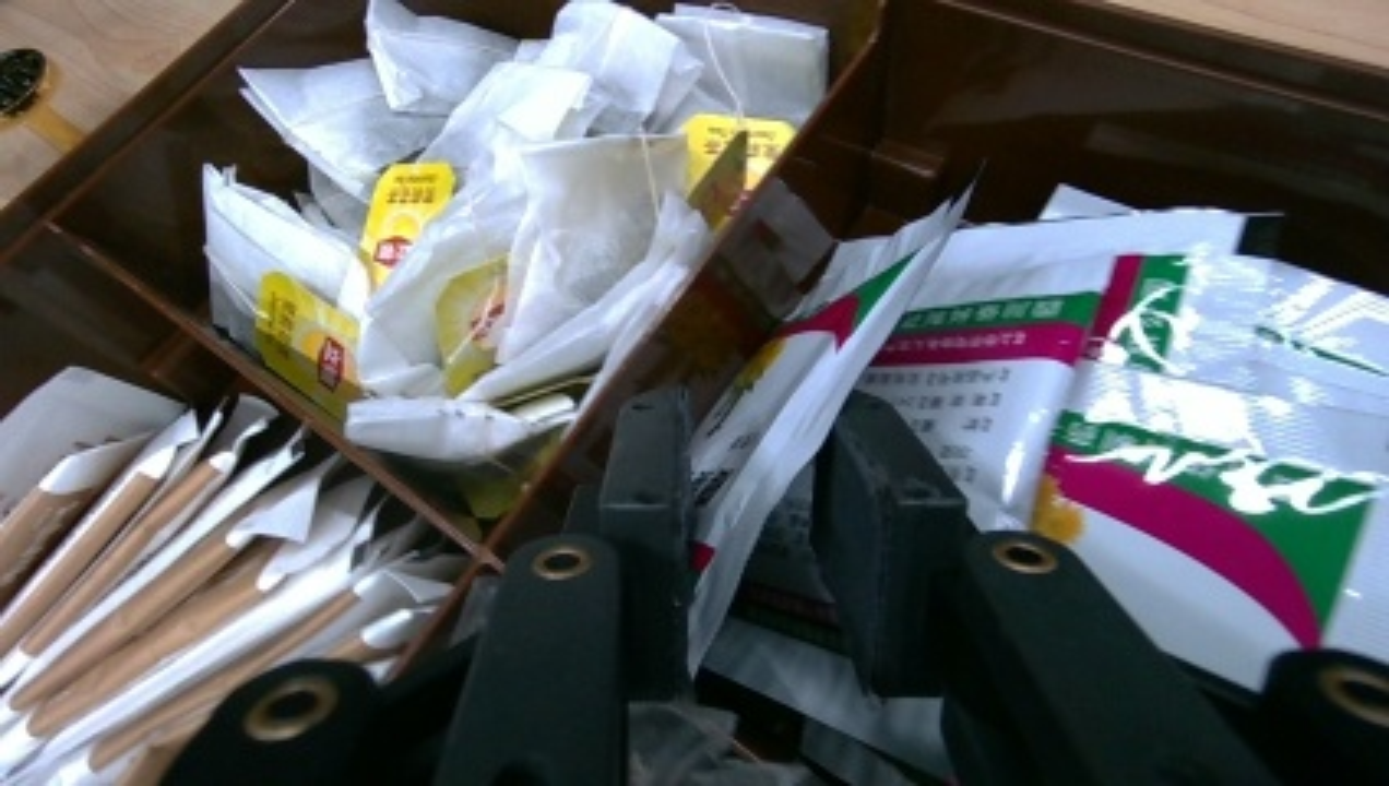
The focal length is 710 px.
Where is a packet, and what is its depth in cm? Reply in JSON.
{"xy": [1217, 483], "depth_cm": 9.6}
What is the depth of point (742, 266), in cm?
13.4
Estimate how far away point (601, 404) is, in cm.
11.1
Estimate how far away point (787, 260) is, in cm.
15.0
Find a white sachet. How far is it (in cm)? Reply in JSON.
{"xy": [437, 54], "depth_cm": 17.1}
